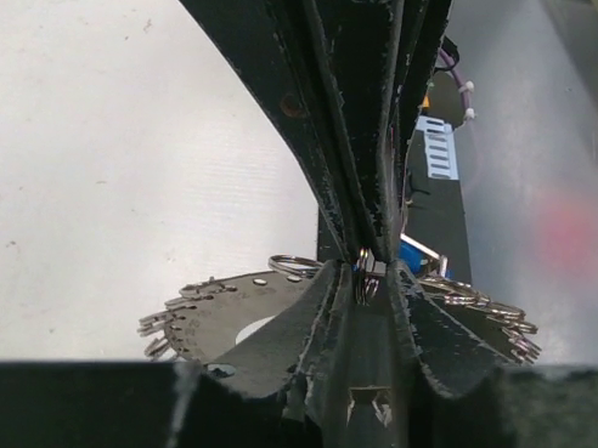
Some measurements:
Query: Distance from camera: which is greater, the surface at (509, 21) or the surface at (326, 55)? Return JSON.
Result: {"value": "surface at (509, 21)"}
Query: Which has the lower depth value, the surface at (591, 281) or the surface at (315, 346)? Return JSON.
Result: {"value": "surface at (315, 346)"}
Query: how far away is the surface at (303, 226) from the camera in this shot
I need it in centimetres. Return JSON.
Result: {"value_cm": 42.1}
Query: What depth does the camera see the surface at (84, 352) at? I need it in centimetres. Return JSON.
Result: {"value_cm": 36.0}
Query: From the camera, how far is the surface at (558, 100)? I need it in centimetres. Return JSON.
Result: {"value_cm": 54.0}
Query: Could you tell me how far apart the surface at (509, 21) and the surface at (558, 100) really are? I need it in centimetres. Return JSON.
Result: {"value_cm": 12.2}
